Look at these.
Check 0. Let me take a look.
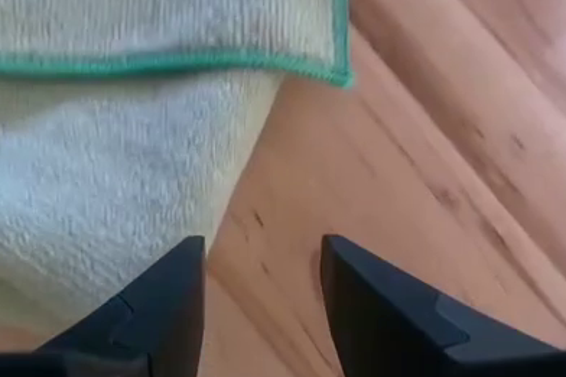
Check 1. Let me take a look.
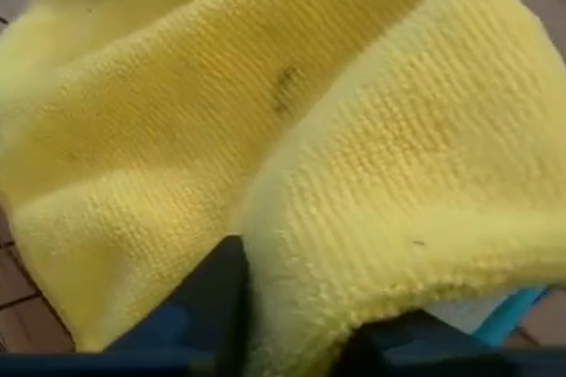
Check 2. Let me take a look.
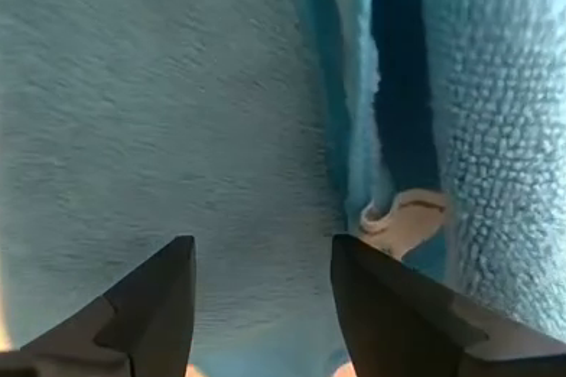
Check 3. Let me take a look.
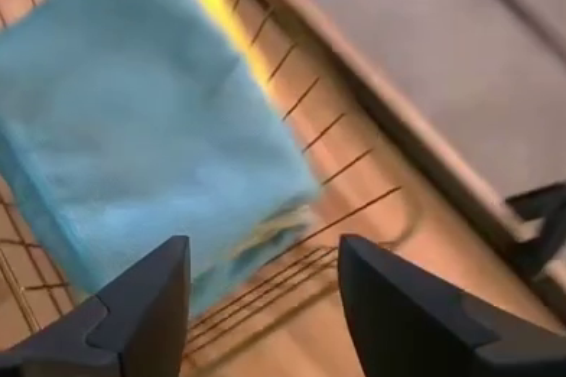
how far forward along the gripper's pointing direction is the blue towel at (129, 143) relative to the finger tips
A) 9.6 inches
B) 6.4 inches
B
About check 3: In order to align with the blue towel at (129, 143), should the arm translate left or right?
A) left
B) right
A
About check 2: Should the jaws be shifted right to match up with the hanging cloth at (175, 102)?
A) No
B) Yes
A
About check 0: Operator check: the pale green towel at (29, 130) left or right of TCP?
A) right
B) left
B
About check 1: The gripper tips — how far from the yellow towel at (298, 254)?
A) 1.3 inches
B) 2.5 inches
A
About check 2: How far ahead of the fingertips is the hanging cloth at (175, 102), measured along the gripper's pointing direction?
0.9 inches
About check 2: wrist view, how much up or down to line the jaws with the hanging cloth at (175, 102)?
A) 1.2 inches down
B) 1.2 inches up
B
